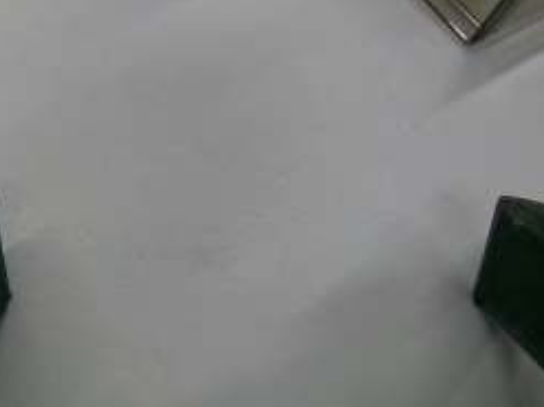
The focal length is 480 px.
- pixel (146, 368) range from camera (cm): 8.5
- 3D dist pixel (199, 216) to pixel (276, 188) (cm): 1.8
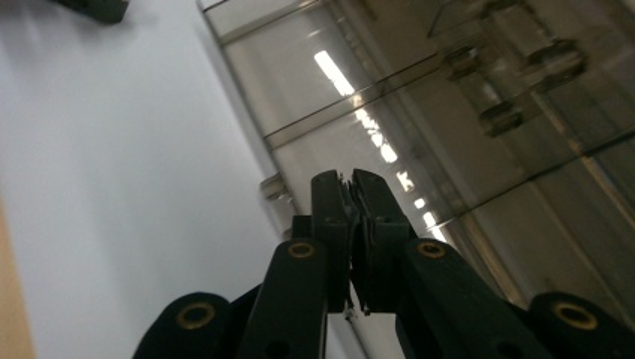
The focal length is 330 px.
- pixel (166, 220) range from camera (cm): 16.4
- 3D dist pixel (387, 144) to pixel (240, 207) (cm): 8.2
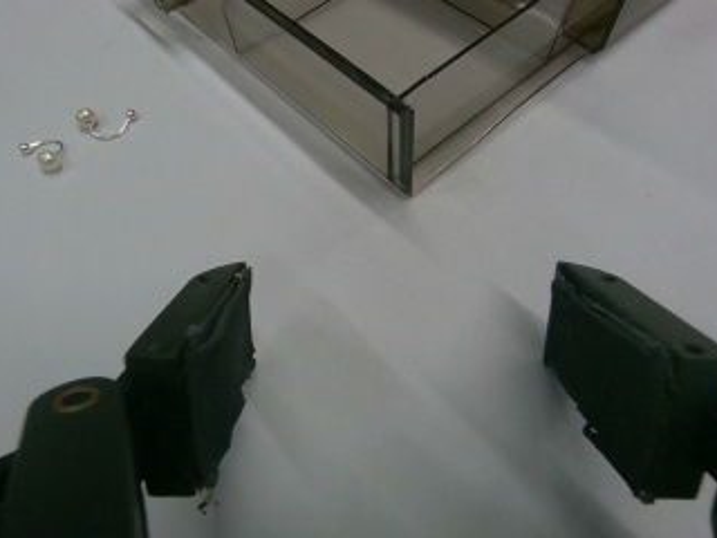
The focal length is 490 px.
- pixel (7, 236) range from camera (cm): 13.0
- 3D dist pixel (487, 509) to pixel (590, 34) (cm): 13.9
